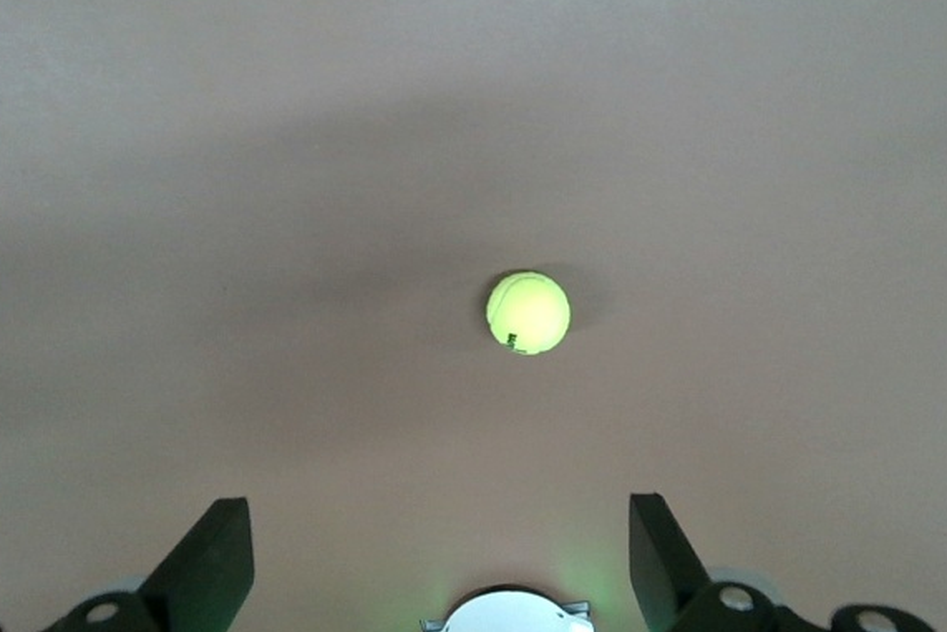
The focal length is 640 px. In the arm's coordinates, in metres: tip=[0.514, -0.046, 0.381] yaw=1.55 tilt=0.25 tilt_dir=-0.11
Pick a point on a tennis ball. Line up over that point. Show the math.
Tennis ball: at (529, 312)
Going straight down, the gripper lands at: (474, 178)
Gap right in the image ~ 0.043 m
Gap up in the image ~ -0.094 m
Image right, in the arm's axes = (cos(yaw), sin(yaw)) = (cos(1.55), sin(1.55)) = (0.021, 1.000)
Image up, in the arm's axes = (-sin(yaw), cos(yaw)) = (-1.000, 0.021)
Move = gap right * image right + gap up * image up = 0.043 * (0.021, 1.000) + (-0.094) * (-1.000, 0.021) = (0.095, 0.041) m
Goal = tip + move = (0.514, -0.046) + (0.095, 0.041) = (0.609, -0.005) m
Distance to move = sqrt(0.095**2 + 0.041**2) = 0.103 m
Lined up before the move (within 0.02 m)? 0.103 >= 0.02, so no
